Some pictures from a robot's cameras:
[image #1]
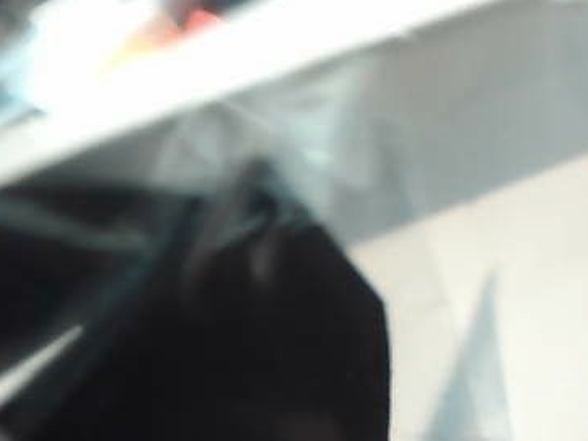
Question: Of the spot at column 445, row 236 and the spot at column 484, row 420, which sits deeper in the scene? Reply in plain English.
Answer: The spot at column 445, row 236 is the farther one.

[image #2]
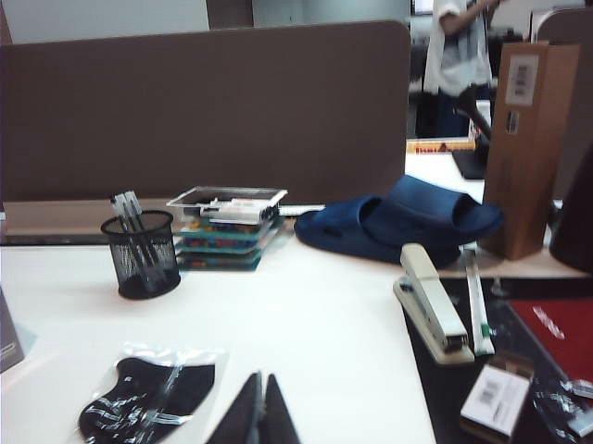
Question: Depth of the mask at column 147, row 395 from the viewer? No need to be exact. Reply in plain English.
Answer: I'd estimate 40 centimeters.

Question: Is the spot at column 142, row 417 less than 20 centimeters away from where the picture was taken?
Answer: No.

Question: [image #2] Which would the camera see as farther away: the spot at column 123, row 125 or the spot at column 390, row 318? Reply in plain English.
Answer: The spot at column 123, row 125 is the farther one.

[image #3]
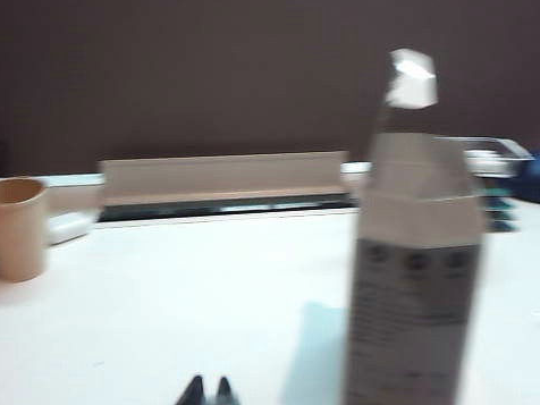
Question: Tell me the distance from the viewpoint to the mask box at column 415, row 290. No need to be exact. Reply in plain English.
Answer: Somewhere near 31 centimeters.

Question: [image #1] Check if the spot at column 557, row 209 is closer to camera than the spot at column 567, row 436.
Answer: No.

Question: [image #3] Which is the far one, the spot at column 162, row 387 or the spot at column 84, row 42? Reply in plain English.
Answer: the spot at column 84, row 42

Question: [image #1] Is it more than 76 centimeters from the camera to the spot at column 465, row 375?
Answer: No.

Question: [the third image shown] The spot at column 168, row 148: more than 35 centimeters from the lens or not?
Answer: Yes.

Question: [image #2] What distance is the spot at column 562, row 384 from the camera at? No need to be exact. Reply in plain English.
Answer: 38 centimeters or so.

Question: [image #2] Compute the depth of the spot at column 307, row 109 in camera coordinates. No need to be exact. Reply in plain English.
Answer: Maybe 76 centimeters.

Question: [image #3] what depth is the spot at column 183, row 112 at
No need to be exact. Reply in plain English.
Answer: I'd say 77 centimeters.

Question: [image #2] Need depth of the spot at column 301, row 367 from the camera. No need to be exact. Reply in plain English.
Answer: About 43 centimeters from the camera.

